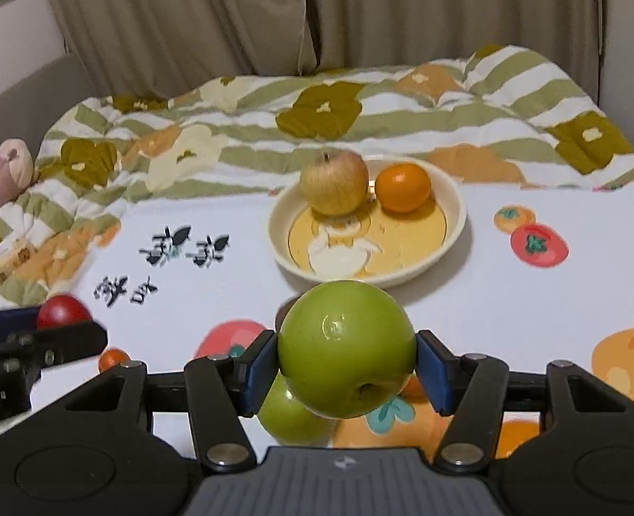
pixel x=40, y=343 depth estimate = 13.5cm
pixel x=558, y=59 distance from pixel x=433, y=54 = 48.2cm
range pixel x=116, y=3 to pixel x=282, y=125 = 103.4cm
nearest pick (pixel x=116, y=3, pixel x=58, y=388) = pixel x=58, y=388
measured depth of pixel x=558, y=59 = 112.8cm
closer to camera (pixel x=433, y=54 vs pixel x=282, y=125) = pixel x=282, y=125
